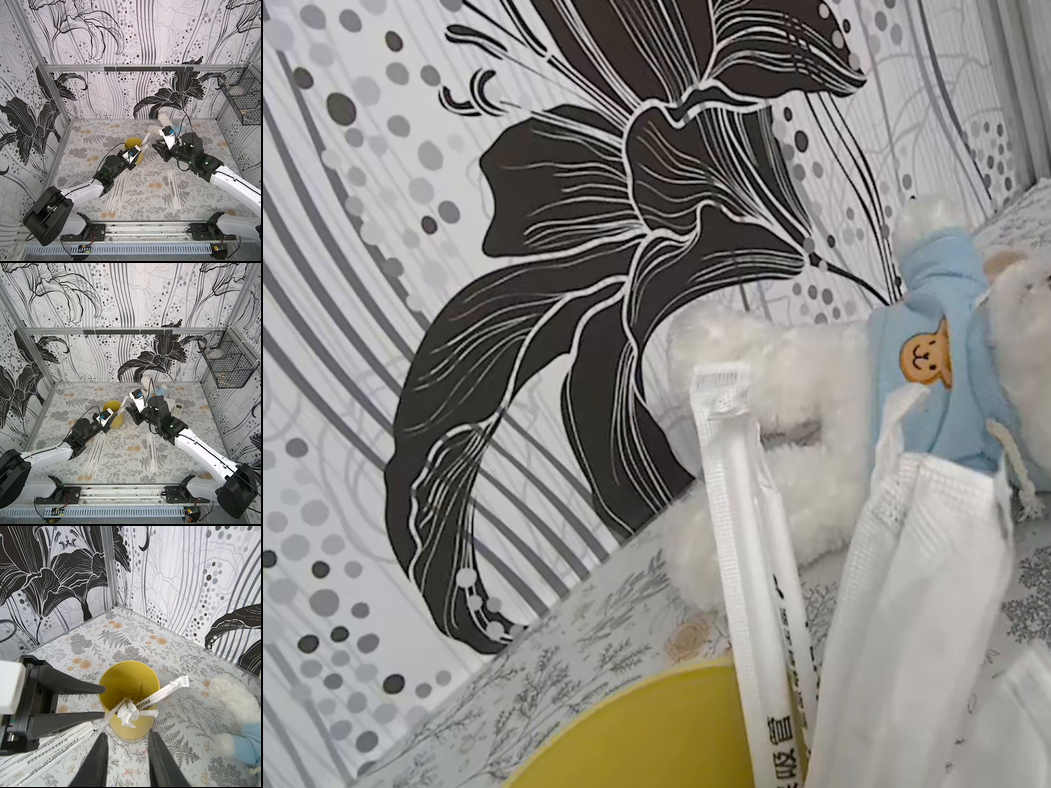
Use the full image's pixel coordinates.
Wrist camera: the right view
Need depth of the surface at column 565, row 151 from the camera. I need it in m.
0.547 m
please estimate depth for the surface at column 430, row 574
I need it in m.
0.543 m
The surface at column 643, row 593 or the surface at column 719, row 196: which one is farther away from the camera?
The surface at column 719, row 196
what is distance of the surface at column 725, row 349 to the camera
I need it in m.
0.465 m
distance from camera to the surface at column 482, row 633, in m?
0.561 m
